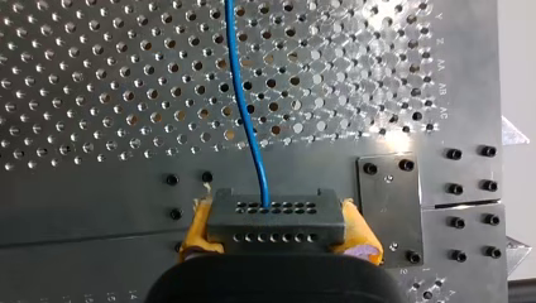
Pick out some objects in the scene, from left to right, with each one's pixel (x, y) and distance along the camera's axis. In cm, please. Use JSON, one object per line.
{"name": "metal plate", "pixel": [114, 112], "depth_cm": 32.2}
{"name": "black screw", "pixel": [171, 179], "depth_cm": 32.7}
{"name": "black screw", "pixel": [176, 213], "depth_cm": 33.1}
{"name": "black screw", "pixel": [206, 177], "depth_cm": 32.7}
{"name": "black screw", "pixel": [369, 168], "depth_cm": 32.2}
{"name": "metal plate", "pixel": [388, 184], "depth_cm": 32.4}
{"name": "black screw", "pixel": [405, 164], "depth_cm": 31.7}
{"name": "black screw", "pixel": [412, 256], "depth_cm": 32.9}
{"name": "black screw", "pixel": [453, 188], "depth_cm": 32.6}
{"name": "black screw", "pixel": [454, 154], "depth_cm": 32.4}
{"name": "black screw", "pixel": [456, 222], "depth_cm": 32.7}
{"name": "black screw", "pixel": [458, 255], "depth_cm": 32.9}
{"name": "metal plate", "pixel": [482, 278], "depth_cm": 33.7}
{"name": "black screw", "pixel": [489, 152], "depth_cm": 32.6}
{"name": "black screw", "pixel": [492, 186], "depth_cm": 32.8}
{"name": "black screw", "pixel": [492, 220], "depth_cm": 33.1}
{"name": "black screw", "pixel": [492, 251], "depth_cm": 32.9}

